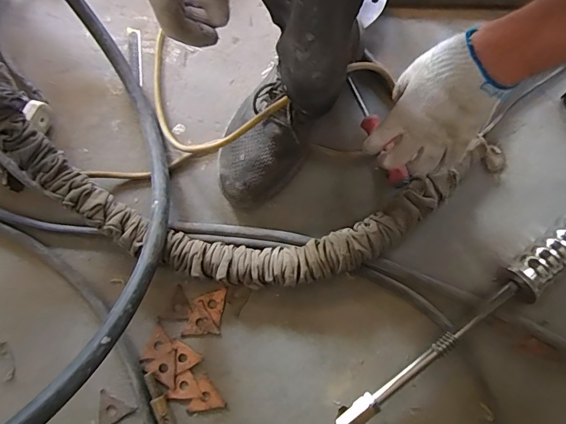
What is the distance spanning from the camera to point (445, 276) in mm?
470

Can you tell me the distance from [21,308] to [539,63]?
56.9 centimetres

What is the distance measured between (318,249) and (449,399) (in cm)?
20.9

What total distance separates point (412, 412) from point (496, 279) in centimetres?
17.2

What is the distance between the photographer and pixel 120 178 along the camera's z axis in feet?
1.672

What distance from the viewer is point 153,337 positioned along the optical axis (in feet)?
1.520

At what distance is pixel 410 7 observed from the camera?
55.9 centimetres

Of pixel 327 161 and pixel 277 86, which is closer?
pixel 277 86

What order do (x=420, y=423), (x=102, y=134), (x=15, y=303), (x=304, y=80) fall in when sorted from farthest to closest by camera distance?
(x=102, y=134)
(x=15, y=303)
(x=420, y=423)
(x=304, y=80)

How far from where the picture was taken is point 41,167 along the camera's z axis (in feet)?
1.418

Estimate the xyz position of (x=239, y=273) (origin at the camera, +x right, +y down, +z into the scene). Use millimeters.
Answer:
(-47, 67, 453)

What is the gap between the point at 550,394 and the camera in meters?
0.429

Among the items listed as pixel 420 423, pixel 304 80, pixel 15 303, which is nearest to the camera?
pixel 304 80

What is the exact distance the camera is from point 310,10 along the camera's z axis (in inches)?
9.69

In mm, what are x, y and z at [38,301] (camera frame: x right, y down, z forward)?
(-281, 103, 479)

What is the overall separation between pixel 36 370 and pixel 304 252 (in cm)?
32.2

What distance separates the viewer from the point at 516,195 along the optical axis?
19.48 inches

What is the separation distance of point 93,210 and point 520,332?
0.481m

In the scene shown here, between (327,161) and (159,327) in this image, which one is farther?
(327,161)

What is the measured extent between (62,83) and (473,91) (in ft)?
1.635

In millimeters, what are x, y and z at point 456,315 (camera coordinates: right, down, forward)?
(188, 112, 446)

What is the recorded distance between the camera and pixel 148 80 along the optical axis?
21.49 inches
